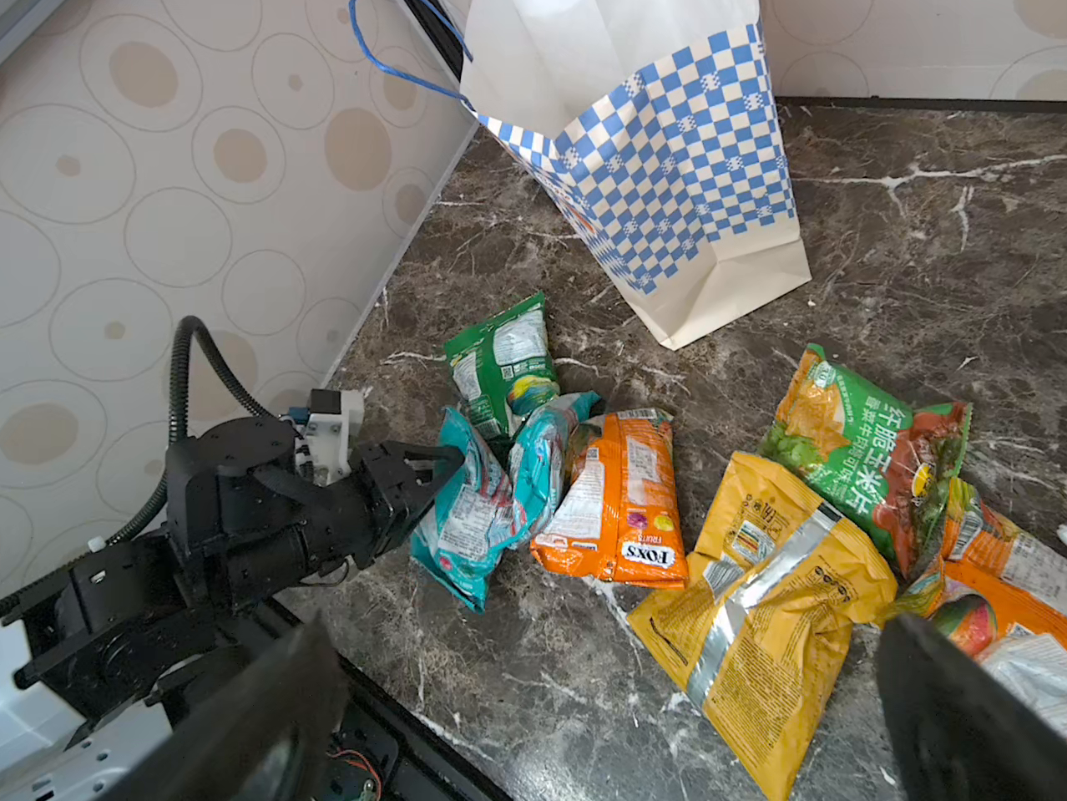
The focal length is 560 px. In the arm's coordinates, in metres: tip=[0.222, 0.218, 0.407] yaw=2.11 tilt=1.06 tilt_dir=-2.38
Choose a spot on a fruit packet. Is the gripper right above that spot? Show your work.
Fruit packet: at (871, 449)
Where the gripper would land: (807, 692)
Error right in the picture ≈ 0.071 m
Error up in the picture ≈ 0.148 m
Picture right, in the arm's axes = (cos(yaw), sin(yaw)) = (cos(2.11), sin(2.11)) = (-0.513, 0.858)
Picture up, in the arm's axes = (-sin(yaw), cos(yaw)) = (-0.858, -0.513)
Move = error right · picture right + error up · picture up = 0.071 · (-0.513, 0.858) + 0.148 · (-0.858, -0.513) = (-0.163, -0.015) m
Target = tip + move = (0.222, 0.218) + (-0.163, -0.015) = (0.059, 0.203) m
Length of the move = √((-0.163)² + (-0.015)²) = 0.164 m
Lined up (within 0.02 m)? 0.164 ≥ 0.02, so no
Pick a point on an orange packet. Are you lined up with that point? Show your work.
Orange packet: at (609, 536)
Where the gripper would land: (807, 692)
Error right in the picture ≈ -0.139 m
Error up in the picture ≈ 0.103 m
Picture right, in the arm's axes = (cos(yaw), sin(yaw)) = (cos(2.11), sin(2.11)) = (-0.513, 0.858)
Picture up, in the arm's axes = (-sin(yaw), cos(yaw)) = (-0.858, -0.513)
Move = error right · picture right + error up · picture up = -0.139 · (-0.513, 0.858) + 0.103 · (-0.858, -0.513) = (-0.017, -0.172) m
Target = tip + move = (0.222, 0.218) + (-0.017, -0.172) = (0.205, 0.046) m
Length of the move = √((-0.017)² + (-0.172)²) = 0.173 m
Lined up (within 0.02 m)? 0.173 ≥ 0.02, so no
